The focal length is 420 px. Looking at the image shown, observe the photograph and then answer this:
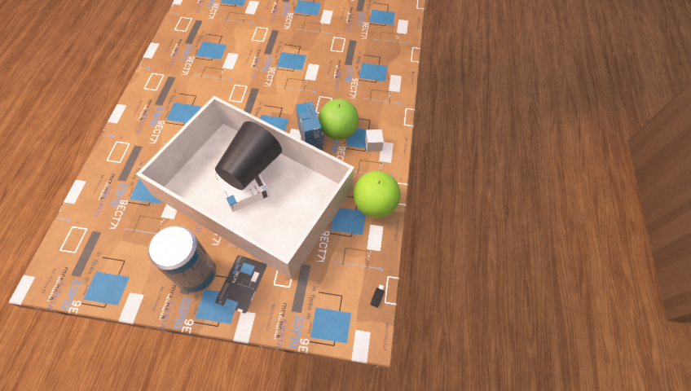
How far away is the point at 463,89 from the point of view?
1.916 meters

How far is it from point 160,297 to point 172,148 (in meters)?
0.253

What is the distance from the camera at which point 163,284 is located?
0.672m

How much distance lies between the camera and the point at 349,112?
769 millimetres

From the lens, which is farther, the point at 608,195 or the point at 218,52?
the point at 608,195

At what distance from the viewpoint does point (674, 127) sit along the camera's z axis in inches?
60.09

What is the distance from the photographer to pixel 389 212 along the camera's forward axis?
70.4 centimetres

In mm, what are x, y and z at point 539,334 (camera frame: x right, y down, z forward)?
(653, 467, 1395)

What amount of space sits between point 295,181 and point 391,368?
0.844 m

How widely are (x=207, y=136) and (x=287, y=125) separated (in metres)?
0.156

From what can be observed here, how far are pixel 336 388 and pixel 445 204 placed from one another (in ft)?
2.561

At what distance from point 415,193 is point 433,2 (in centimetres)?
117.7

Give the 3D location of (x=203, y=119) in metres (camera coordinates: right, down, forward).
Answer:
(-0.262, -0.140, 0.764)

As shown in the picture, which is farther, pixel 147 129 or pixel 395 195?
pixel 147 129

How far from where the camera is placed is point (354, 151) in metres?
0.809

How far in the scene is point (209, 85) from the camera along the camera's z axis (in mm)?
879

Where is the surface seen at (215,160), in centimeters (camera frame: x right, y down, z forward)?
(-24.6, -6.7, 78.6)

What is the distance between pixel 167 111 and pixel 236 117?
0.568 feet

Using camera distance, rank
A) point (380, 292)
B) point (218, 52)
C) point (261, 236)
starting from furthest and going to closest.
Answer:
point (218, 52) > point (261, 236) > point (380, 292)

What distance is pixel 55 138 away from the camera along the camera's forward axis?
1.722 m

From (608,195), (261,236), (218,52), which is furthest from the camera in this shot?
(608,195)

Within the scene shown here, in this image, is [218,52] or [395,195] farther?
[218,52]

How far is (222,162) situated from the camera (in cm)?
68.2
